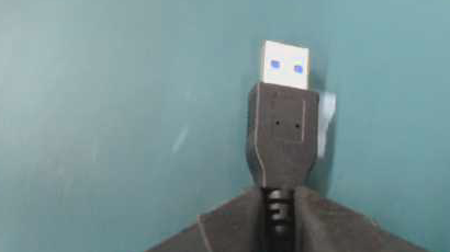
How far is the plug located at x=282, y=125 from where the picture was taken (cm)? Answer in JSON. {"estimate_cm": 16.6}
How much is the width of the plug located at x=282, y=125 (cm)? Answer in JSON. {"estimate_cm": 1.6}
